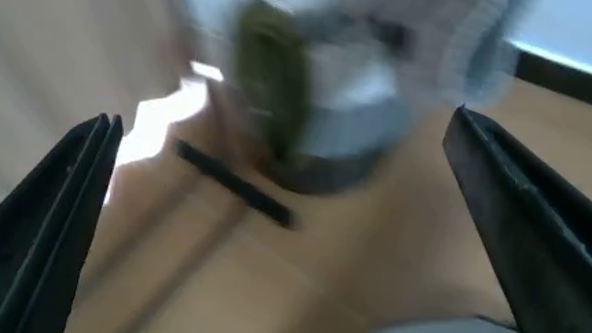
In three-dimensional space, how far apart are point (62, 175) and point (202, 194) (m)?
around 0.918 m
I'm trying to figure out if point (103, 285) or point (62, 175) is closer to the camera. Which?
point (62, 175)
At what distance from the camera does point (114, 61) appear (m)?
around 1.003 m
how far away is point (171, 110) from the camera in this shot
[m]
around 1.211 m
